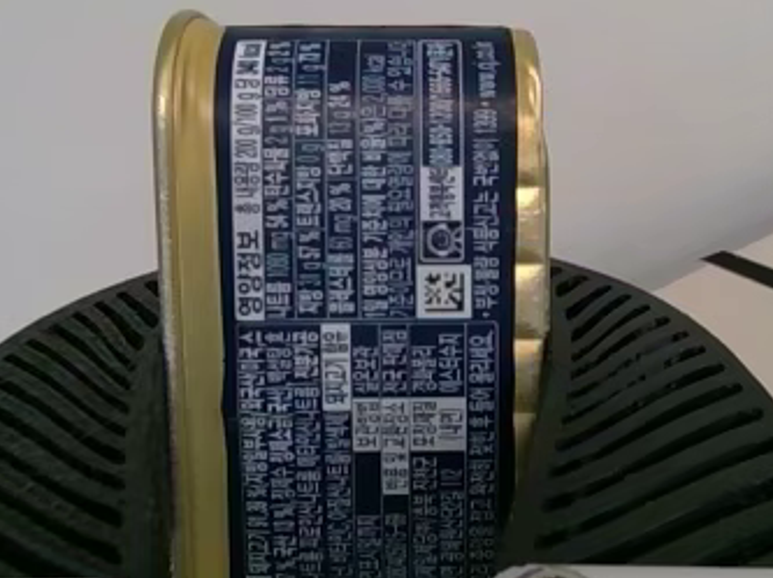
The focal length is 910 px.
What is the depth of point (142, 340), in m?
0.112
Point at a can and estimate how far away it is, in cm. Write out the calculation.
Pixel: (354, 172)
Endpoints: (165, 350), (543, 339)
Apparent size = √((543 - 165)² + (350 - 339)²) = 378 px
Physical size ≈ 4.5 cm
Distance from the camera = focal length × physical size / apparent size = 910 × 4.5 / 378 = 10.8 cm
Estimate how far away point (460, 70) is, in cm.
10.7
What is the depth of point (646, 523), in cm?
8.4
